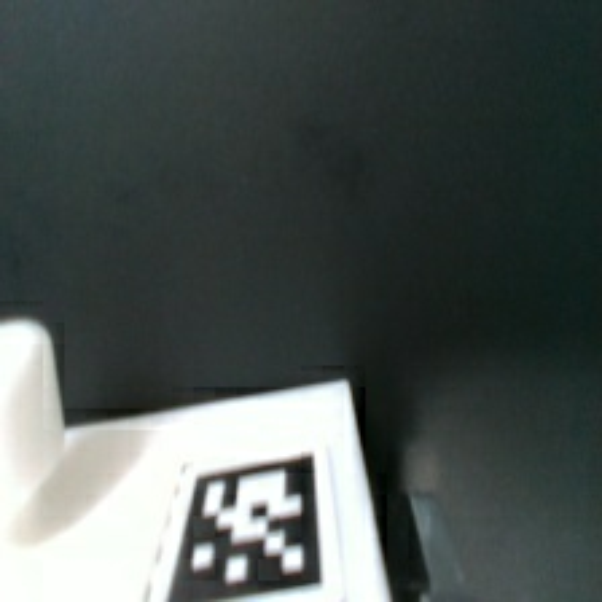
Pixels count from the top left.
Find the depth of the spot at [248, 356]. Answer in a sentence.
The distance between the lens and the spot at [248, 356] is 9 cm.
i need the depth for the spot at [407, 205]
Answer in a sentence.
The distance from the camera to the spot at [407, 205] is 8 cm.
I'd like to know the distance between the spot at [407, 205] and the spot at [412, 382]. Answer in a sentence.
From the spot at [407, 205] to the spot at [412, 382] it is 2 cm.
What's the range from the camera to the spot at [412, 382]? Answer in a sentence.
The distance from the camera to the spot at [412, 382] is 9 cm.
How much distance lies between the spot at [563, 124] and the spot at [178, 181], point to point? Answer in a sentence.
The segment joining the spot at [563, 124] and the spot at [178, 181] has a length of 7 cm.
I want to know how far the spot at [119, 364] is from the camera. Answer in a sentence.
From the viewpoint of this photo, the spot at [119, 364] is 9 cm away.
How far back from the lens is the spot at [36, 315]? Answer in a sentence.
Looking through the camera, the spot at [36, 315] is about 9 cm away.
